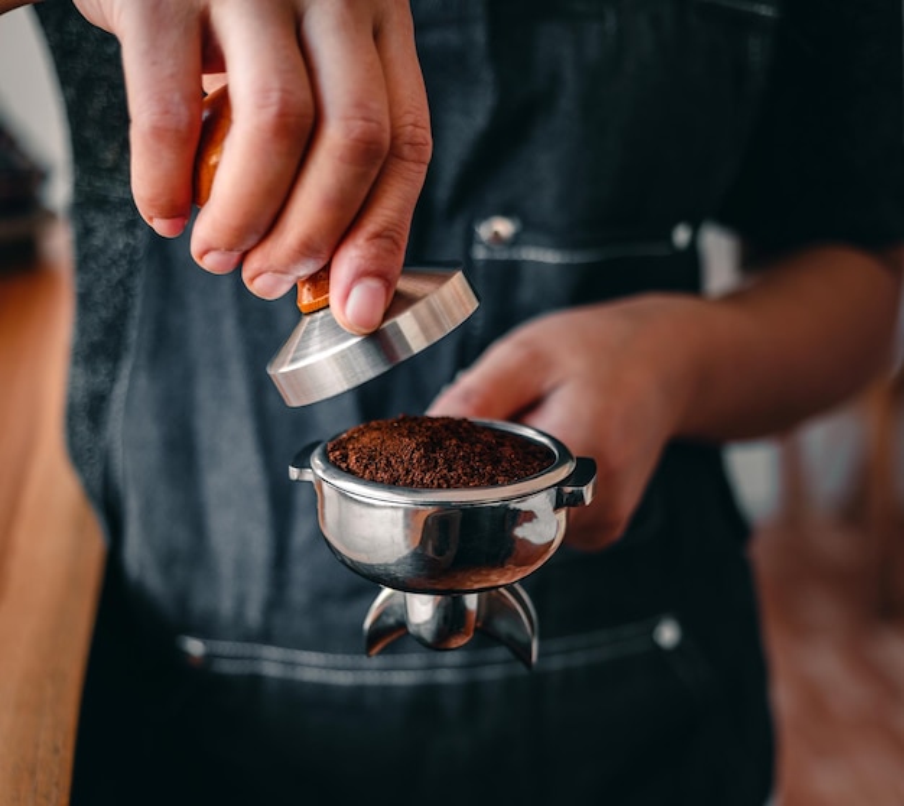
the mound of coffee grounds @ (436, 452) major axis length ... 0.064 m
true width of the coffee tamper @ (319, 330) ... 0.054 m
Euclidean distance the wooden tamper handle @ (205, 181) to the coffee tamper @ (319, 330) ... 0.058 m
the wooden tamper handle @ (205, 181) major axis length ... 0.056 m
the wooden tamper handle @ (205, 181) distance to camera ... 0.338 m
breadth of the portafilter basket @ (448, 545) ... 0.061 m
